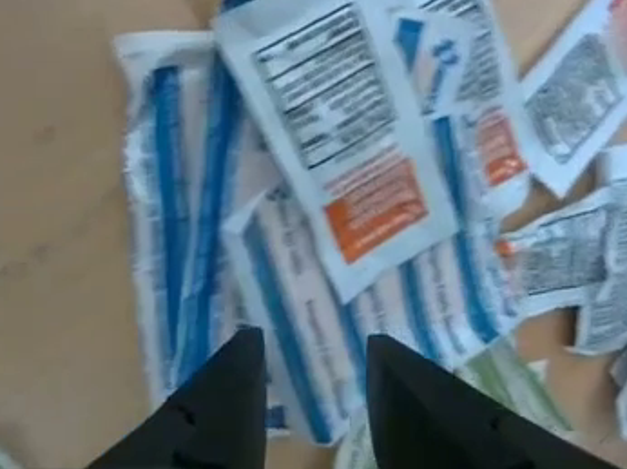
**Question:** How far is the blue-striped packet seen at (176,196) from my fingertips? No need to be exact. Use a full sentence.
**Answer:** Measured from the fingertips, the blue-striped packet seen at (176,196) is 4 cm away.

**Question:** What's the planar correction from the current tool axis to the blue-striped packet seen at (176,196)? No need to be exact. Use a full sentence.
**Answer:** The alignment correction needed for the blue-striped packet seen at (176,196) in the tool frame is 3 cm left and 3 cm up.

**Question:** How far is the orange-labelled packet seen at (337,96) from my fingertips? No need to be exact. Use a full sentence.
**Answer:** Measured from the fingertips, the orange-labelled packet seen at (337,96) is 5 cm away.

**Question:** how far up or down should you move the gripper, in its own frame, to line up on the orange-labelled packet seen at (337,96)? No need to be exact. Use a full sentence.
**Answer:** The TCP, moving up or down in the end effector's frame to center on the orange-labelled packet seen at (337,96), needs to go 5 cm up.

